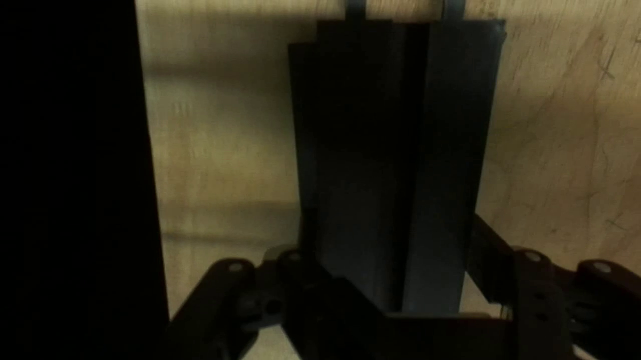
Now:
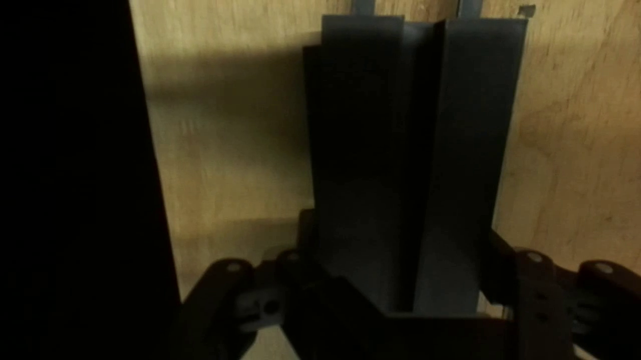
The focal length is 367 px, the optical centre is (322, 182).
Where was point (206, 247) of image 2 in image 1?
[191, 220]
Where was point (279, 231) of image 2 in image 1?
[260, 211]
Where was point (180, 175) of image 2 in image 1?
[171, 151]
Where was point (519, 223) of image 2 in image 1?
hidden
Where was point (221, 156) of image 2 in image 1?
[210, 137]
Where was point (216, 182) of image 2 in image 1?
[204, 161]
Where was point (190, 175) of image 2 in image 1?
[180, 152]
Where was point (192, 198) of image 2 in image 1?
[180, 173]
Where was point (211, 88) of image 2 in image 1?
[204, 72]
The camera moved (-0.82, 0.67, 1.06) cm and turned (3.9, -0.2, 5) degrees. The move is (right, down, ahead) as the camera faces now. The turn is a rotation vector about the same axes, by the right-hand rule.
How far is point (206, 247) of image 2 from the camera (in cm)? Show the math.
Same point in image 1: (191, 220)
Lens distortion: small
With the camera's turn undone = (191, 220) rotated by (-3.9, 0.2, -5) degrees = (196, 257)
Parallax in x = 196 − 206 = -10 px
Pixels from centre = 196 − 322 = -126 px
Depth = (focal length × move right − pixels from centre × move ahead) ÷ parallax = (367 × (-0.82) − (-126) × 1.06) ÷ (-10) = (-300.94 − (-133.56)) ÷ (-10) = -167.38 ÷ (-10) = 16.7 cm
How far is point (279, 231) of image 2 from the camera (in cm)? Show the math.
Same point in image 1: (260, 211)
Lens distortion: small
With the camera's turn undone = (260, 211) rotated by (-3.9, 0.2, -5) degrees = (265, 242)
Parallax in x = 265 − 279 = -14 px
Pixels from centre = 265 − 322 = -57 px
Depth = (focal length × move right − pixels from centre × move ahead) ÷ parallax = (367 × (-0.82) − (-57) × 1.06) ÷ (-14) = (-300.94 − (-60.42)) ÷ (-14) = -240.52 ÷ (-14) = 17.2 cm
